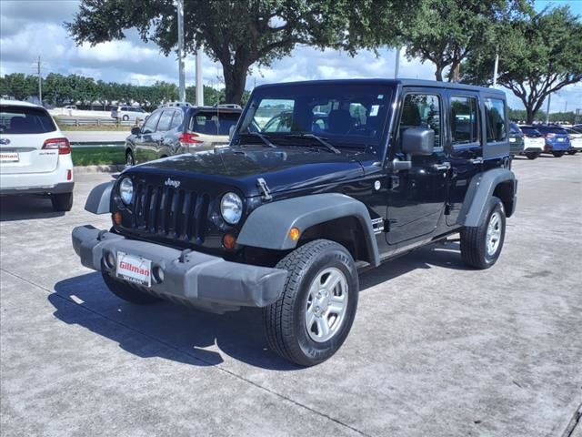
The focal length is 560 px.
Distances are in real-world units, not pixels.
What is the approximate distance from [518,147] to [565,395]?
19.3 metres

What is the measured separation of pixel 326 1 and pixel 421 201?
1141cm

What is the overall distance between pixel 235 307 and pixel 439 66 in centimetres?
2792

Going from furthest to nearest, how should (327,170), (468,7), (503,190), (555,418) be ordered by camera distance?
1. (468,7)
2. (503,190)
3. (327,170)
4. (555,418)

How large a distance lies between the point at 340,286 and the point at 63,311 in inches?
95.0

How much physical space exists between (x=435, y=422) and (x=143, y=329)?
2332mm

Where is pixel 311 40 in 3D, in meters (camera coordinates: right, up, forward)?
(0.64, 5.57, 17.50)

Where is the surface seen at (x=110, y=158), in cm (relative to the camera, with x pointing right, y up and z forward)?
(-495, 163, 1532)

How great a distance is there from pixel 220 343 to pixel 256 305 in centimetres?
106

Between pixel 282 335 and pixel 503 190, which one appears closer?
pixel 282 335

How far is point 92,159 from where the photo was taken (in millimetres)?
14711

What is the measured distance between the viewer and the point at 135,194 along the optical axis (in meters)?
4.08

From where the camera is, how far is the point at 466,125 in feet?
18.1

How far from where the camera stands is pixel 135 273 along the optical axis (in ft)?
11.7

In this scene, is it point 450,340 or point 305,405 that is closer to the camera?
point 305,405

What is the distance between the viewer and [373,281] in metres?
5.57

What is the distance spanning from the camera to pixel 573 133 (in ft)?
98.2

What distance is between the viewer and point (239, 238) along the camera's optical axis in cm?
330

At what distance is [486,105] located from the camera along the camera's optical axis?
592cm

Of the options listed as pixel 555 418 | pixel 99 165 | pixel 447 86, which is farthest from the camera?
pixel 99 165

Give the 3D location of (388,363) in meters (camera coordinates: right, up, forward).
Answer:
(0.65, -0.97, 3.73)

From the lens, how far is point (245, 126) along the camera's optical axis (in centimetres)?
523

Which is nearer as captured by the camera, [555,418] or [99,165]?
[555,418]
